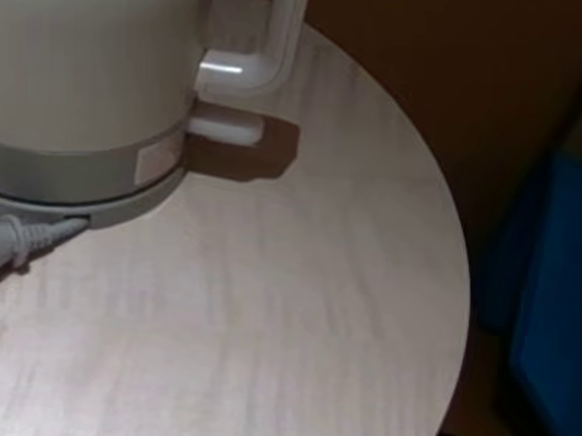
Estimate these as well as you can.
How far from point [273, 325] is point [156, 48]?
a: 40.8 centimetres
b: 23.3 centimetres
c: 13.3 centimetres
d: 71.5 centimetres
c
Give me the direct distance from point [214, 65] to point [440, 281].
a: 15.3 centimetres
b: 30.5 centimetres
a
What is the depth value of point [433, 381]?
a: 124.7 centimetres
b: 41.9 centimetres
c: 72.3 centimetres
d: 24.3 centimetres
b
Which is the more distant of point [547, 426] and point [214, 65]?
a: point [547, 426]
b: point [214, 65]
a
Who's closer to the camera, point [119, 80] or point [440, 281]?
a: point [440, 281]
b: point [119, 80]
b
How far is point [273, 325] from where the picture was taken?
a: 42.4 centimetres
b: 26.4 centimetres
a
Depth reading at point [156, 48]?
a: 133.4 centimetres
b: 89.5 centimetres
c: 40.3 centimetres
d: 60.1 centimetres
c
